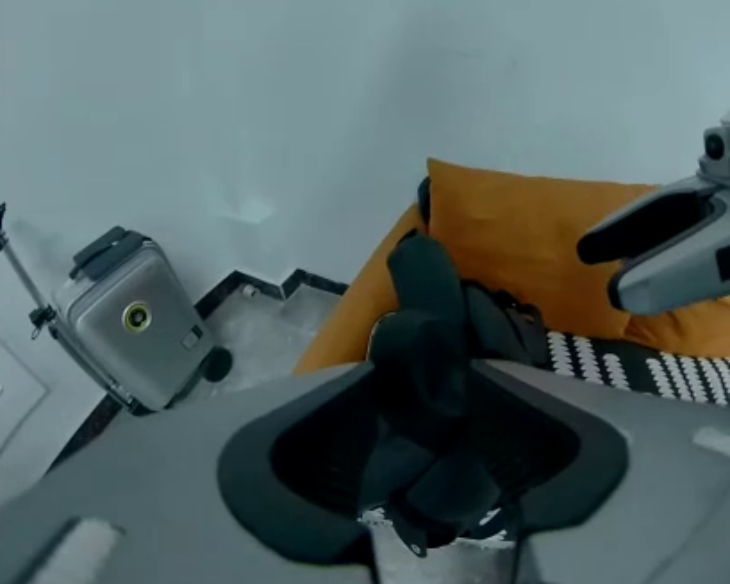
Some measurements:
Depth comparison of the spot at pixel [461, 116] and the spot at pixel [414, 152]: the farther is the spot at pixel [414, 152].
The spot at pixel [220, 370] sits 1048 millimetres from the camera.
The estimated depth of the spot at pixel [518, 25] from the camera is 344 millimetres.
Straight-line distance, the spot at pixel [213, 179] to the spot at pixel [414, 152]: 908 millimetres.
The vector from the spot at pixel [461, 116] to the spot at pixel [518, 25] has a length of 264 millimetres.
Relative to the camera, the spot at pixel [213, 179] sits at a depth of 1080 millimetres.
